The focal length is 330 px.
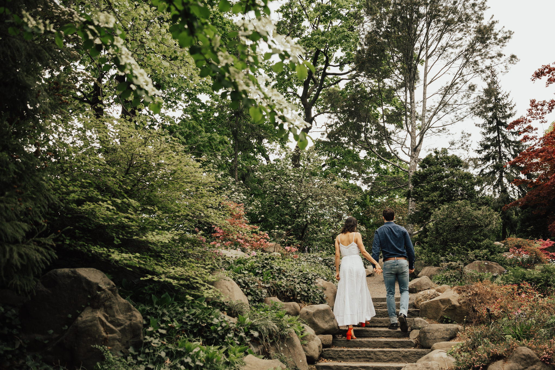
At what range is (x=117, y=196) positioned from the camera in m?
4.30

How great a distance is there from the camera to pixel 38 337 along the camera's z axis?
3.26 metres

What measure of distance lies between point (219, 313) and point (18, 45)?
12.2 feet

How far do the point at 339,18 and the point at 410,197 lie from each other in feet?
38.2

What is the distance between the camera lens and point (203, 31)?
2.08 metres

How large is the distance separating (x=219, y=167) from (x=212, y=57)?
540 inches

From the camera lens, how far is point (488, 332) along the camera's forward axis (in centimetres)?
448

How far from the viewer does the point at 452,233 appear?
977 centimetres

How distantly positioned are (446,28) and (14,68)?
16.7m

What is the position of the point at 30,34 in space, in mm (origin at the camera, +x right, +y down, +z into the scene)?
(-1682, -1026, 2236)

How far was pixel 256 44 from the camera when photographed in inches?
89.8

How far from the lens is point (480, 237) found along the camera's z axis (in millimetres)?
9461

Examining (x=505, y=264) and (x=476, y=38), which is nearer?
(x=505, y=264)

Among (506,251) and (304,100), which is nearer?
(506,251)

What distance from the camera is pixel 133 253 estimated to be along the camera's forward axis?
4.24m

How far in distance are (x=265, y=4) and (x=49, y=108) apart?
8.66 feet

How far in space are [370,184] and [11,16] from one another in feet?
56.7

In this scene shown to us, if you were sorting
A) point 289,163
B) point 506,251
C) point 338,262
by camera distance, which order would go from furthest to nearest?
point 289,163 > point 506,251 > point 338,262

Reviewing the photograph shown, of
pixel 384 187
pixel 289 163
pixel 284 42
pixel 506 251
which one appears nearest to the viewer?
pixel 284 42

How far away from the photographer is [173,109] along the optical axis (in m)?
15.9

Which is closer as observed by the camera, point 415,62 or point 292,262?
point 292,262

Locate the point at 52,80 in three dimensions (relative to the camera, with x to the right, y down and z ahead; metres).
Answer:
(-2.53, -1.18, 3.69)

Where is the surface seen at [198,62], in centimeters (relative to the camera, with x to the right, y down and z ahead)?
(-53, -82, 220)
